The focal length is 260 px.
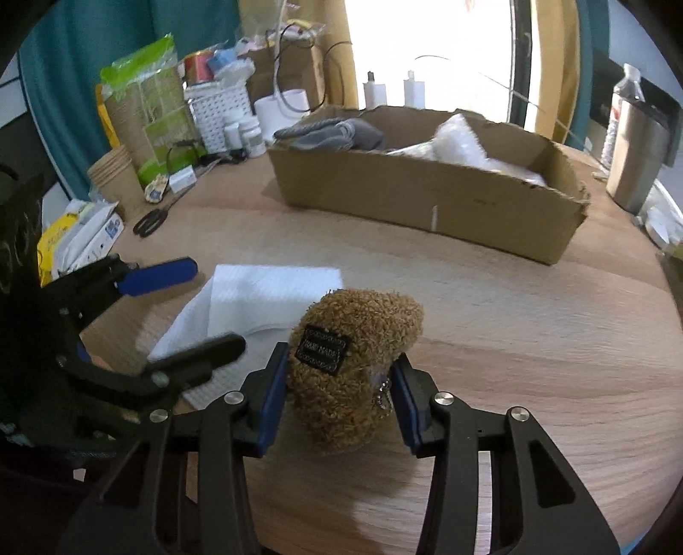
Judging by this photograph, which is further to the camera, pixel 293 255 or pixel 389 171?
pixel 293 255

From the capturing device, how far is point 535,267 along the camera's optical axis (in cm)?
16.5

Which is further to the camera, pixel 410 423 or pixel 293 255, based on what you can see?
pixel 293 255

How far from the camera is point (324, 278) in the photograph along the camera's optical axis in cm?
18.3

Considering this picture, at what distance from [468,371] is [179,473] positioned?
14.6 centimetres

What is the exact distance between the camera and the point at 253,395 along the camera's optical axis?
0.08 m

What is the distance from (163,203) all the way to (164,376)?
1.079 ft

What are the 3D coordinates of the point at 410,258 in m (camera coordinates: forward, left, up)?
(0.191, -0.055, 0.016)

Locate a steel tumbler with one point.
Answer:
[636,157]

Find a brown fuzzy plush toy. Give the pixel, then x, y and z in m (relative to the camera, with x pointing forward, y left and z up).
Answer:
[354, 363], at (0.097, -0.006, -0.032)

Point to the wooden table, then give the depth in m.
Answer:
(533, 341), 0.131 m

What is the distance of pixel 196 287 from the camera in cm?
20.4

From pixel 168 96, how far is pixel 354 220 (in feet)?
1.25

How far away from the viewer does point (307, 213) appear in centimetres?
24.4

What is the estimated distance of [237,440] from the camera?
0.205 ft

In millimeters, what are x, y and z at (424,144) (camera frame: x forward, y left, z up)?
(203, -77, 119)

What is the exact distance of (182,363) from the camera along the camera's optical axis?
102 mm

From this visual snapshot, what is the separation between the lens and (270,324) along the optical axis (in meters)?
0.17

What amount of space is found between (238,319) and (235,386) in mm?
48

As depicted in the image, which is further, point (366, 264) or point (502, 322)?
point (366, 264)
